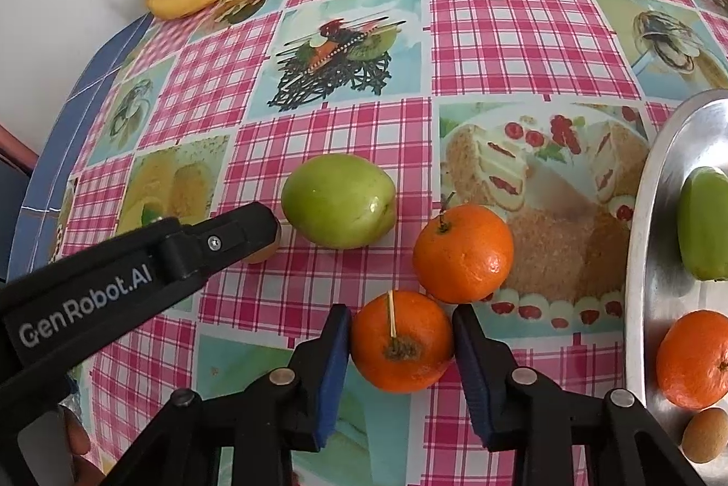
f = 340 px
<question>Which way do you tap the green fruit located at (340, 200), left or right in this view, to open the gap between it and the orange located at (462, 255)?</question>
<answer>left</answer>
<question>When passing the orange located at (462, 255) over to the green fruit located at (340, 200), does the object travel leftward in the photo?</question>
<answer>yes</answer>
